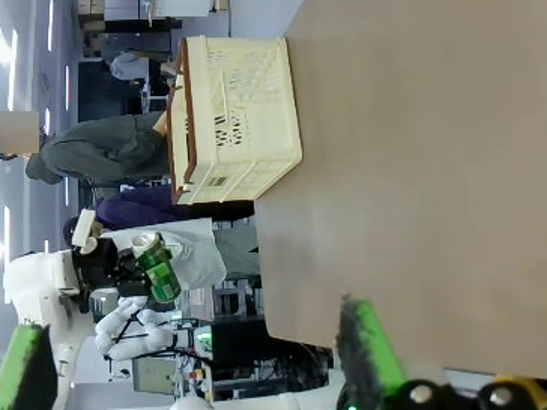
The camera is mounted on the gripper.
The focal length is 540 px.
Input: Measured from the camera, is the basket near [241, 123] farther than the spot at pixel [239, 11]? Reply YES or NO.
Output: NO
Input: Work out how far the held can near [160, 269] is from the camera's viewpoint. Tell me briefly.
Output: It's 0.908 m away.
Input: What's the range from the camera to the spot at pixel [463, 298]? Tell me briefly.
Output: About 0.522 m from the camera.
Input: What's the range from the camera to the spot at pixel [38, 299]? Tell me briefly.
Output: 0.914 m from the camera.
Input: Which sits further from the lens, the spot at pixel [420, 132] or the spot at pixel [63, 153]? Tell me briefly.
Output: It would be the spot at pixel [63, 153].
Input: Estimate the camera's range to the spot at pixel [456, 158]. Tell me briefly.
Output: The camera is 0.523 m from the spot at pixel [456, 158].
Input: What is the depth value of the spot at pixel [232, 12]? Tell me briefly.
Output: It's 5.141 m away.
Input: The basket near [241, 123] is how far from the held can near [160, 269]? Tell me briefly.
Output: Close to 0.291 m.
